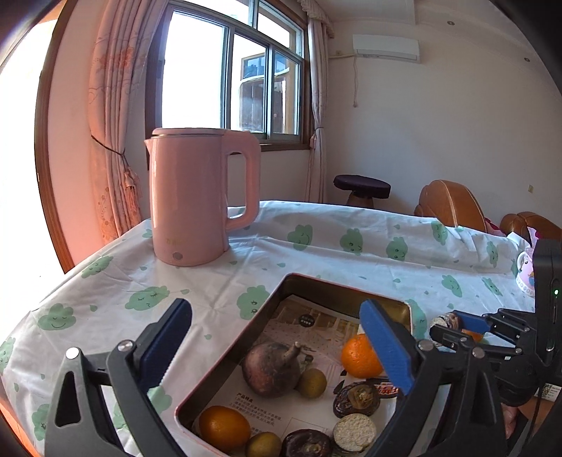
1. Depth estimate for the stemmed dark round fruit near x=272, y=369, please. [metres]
Somewhere near 0.138 metres.
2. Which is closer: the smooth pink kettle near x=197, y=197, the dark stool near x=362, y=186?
the smooth pink kettle
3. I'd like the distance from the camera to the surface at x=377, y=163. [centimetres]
It's 215.5 centimetres away.
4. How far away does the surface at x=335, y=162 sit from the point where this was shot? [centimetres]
The surface at x=335, y=162 sits about 237.9 centimetres away.
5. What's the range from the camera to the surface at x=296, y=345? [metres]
Depth: 0.143 metres.
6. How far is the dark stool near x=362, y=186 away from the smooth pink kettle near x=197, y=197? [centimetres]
It's about 185.2 centimetres.
